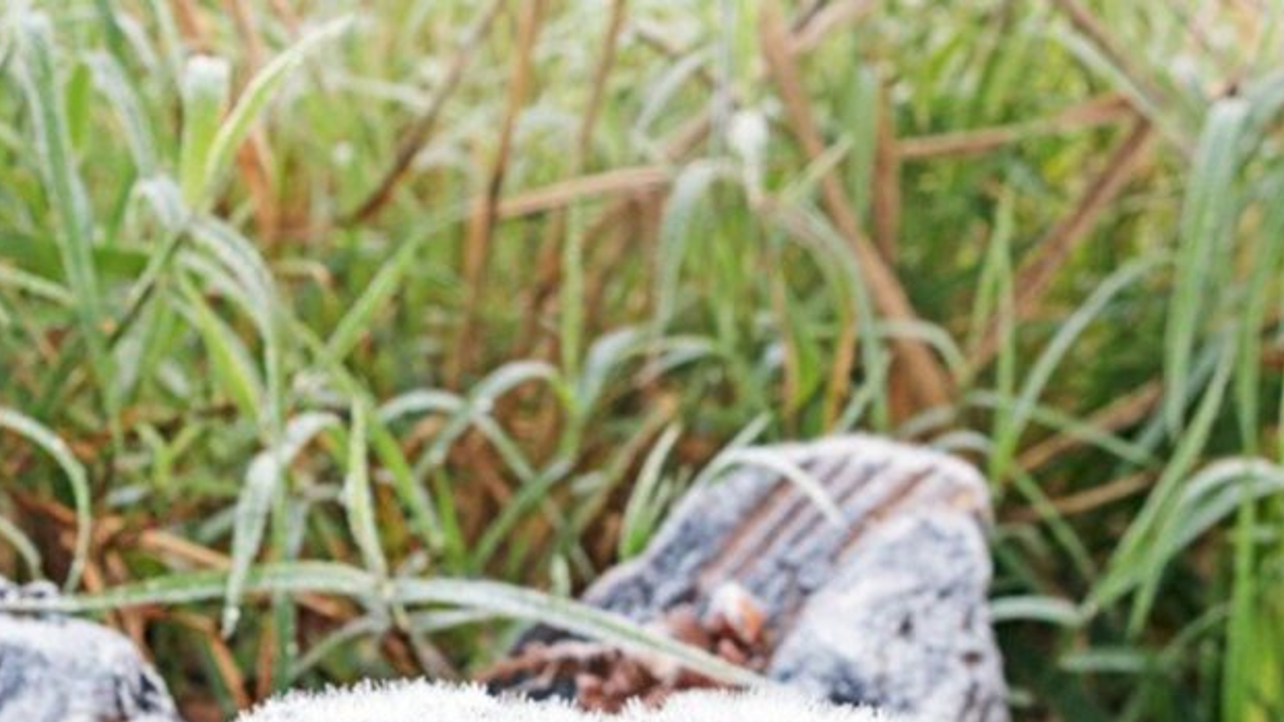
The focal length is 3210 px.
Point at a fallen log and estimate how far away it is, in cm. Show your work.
Position in the image: (811, 590)
Opposite edges: (484, 675), (989, 572)
Span in the image = sqrt((989 - 484)^2 + (675 - 572)^2) = 515 px
True span: about 14.1 cm
Distance = focal length * true span / span in the image = 3210 * 14.1 / 515 = 87.9 cm
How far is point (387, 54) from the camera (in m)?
1.16
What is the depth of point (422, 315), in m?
1.06
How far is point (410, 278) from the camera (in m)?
1.05
